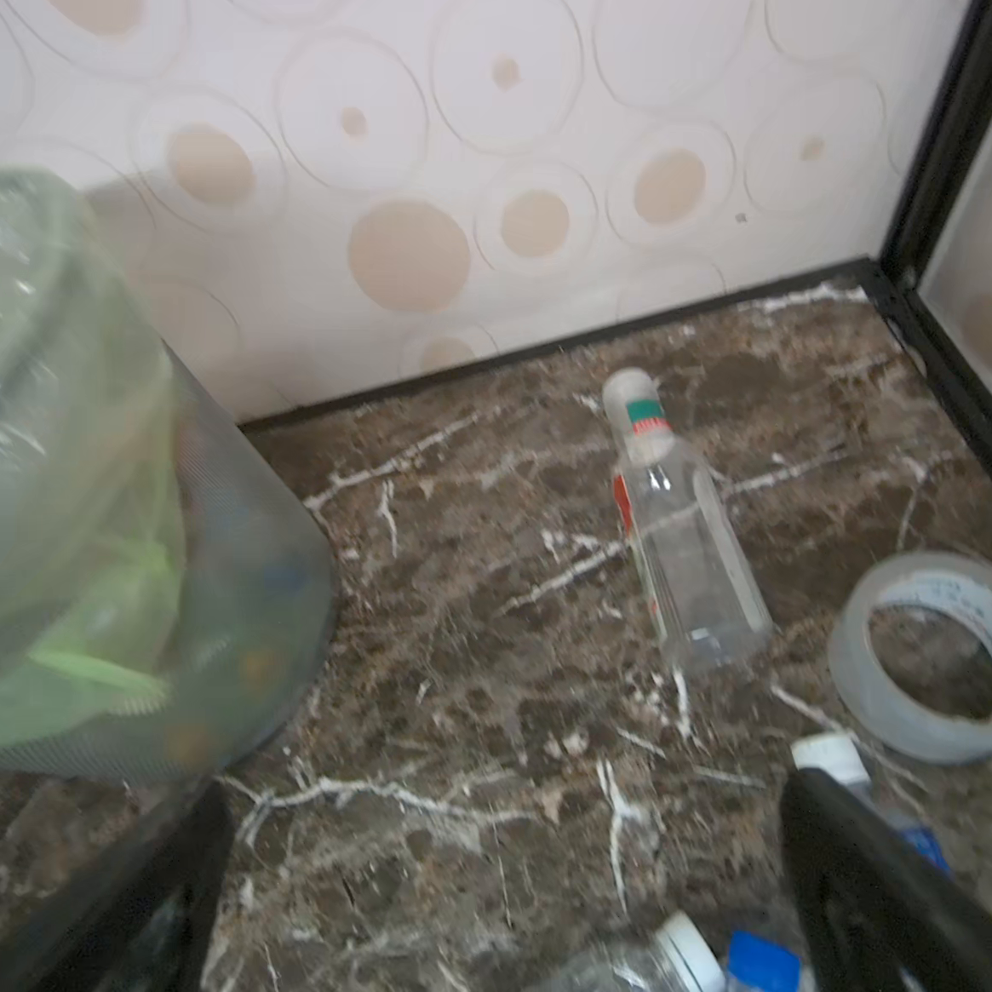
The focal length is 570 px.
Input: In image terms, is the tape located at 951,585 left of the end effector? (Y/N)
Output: N
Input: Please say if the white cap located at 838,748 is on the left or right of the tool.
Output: right
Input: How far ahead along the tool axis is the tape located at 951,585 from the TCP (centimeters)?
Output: 19.7
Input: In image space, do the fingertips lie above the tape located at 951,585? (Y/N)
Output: N
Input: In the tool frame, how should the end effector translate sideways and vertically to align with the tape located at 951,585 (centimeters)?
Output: 25.4 right, then 10.8 down
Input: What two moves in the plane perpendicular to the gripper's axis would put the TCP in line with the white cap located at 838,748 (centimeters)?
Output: 16.9 right, then 15.5 down
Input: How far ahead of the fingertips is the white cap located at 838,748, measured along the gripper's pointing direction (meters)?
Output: 0.134
